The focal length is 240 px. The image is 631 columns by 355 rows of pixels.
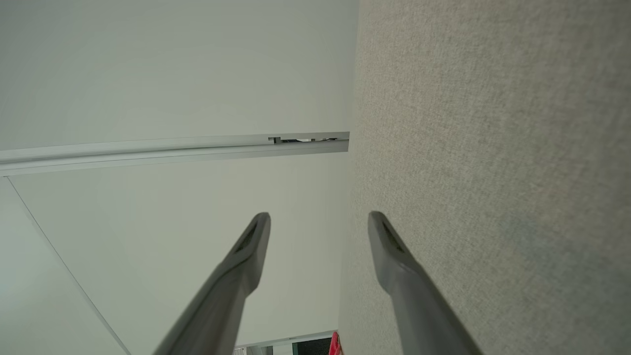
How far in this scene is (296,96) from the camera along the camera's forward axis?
0.693m

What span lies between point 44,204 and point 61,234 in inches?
4.62

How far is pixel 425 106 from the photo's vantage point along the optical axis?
176 millimetres

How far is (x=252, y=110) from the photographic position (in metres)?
0.695

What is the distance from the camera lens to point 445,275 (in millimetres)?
162

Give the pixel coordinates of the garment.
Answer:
(335, 344)

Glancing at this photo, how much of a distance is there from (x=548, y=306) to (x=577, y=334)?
0.013 m

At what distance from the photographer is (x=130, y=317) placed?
3.334 feet

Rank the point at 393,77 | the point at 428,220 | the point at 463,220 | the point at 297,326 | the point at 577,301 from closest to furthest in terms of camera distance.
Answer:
the point at 577,301 < the point at 463,220 < the point at 428,220 < the point at 393,77 < the point at 297,326

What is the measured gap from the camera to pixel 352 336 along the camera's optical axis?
1.341ft

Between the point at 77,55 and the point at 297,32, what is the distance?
1.825 ft

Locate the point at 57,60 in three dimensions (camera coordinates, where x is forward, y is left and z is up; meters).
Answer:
(0.574, 0.650, 0.343)

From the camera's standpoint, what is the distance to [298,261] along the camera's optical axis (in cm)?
99.5

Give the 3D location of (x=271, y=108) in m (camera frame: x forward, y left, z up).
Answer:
(0.699, 0.127, 0.253)

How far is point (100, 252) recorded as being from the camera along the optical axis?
2.767ft

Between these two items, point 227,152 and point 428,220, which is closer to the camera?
point 428,220

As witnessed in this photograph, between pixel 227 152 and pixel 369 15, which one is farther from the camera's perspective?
pixel 227 152

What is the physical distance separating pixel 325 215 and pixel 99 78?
0.766m
